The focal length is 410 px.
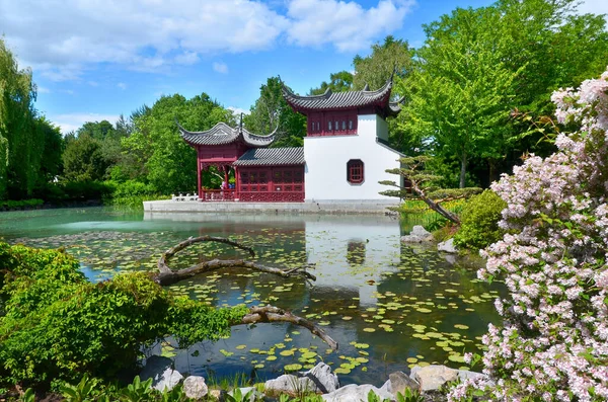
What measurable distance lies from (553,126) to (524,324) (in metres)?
1.33

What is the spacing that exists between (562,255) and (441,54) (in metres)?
23.7

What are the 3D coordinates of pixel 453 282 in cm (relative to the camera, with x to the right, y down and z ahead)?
(248, 135, 687)

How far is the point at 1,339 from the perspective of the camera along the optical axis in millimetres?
2871

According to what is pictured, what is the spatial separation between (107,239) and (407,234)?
9.44 metres

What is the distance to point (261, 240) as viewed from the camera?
12.2 metres

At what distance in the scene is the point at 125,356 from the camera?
3164 mm

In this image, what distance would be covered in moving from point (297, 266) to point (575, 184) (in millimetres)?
6176

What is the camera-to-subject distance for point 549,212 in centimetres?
253

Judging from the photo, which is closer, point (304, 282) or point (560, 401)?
point (560, 401)

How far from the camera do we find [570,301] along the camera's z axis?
7.31 feet

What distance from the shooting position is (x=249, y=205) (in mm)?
23969

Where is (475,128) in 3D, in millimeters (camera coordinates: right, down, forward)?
(8090, -3436, 19484)

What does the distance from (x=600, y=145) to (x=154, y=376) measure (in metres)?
3.40

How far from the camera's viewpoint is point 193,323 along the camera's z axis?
3.36 metres

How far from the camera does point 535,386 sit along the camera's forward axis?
216cm

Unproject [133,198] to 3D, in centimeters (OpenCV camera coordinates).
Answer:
(-1409, -17, 3412)

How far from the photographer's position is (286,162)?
24.9 meters

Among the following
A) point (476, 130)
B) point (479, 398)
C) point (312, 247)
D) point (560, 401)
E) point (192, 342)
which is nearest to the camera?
point (560, 401)

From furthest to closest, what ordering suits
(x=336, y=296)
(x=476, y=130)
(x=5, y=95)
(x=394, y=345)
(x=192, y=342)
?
(x=5, y=95) → (x=476, y=130) → (x=336, y=296) → (x=394, y=345) → (x=192, y=342)

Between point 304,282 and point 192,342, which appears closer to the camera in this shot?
point 192,342

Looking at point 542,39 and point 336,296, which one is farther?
point 542,39

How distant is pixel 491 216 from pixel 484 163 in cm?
1670
